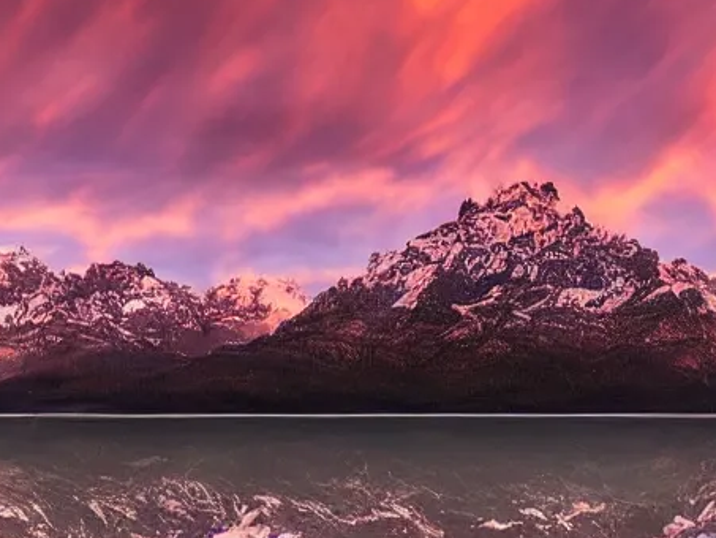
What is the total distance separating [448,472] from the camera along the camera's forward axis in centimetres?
7963

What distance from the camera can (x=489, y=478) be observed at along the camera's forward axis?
2913 inches

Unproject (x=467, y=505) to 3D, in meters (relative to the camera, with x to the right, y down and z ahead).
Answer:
(5.68, 12.82, 55.43)

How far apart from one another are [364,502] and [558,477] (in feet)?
80.7

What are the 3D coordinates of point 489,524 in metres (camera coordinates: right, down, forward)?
(5.90, 11.89, 47.79)

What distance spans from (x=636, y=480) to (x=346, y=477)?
832 inches

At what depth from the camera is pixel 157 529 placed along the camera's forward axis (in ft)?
145

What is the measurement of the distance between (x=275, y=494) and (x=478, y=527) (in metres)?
16.9

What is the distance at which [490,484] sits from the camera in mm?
68566

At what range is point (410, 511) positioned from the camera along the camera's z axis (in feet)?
173

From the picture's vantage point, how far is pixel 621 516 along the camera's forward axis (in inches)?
2103

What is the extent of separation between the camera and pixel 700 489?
70.2 metres

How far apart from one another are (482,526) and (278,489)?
1925cm

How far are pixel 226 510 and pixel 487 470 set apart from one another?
3564 cm

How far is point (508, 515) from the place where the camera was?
5183 cm

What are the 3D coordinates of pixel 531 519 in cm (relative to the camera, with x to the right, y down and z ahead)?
(824, 1221, 5034)

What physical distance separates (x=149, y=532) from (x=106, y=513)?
270 inches

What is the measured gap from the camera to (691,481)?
76.3 m
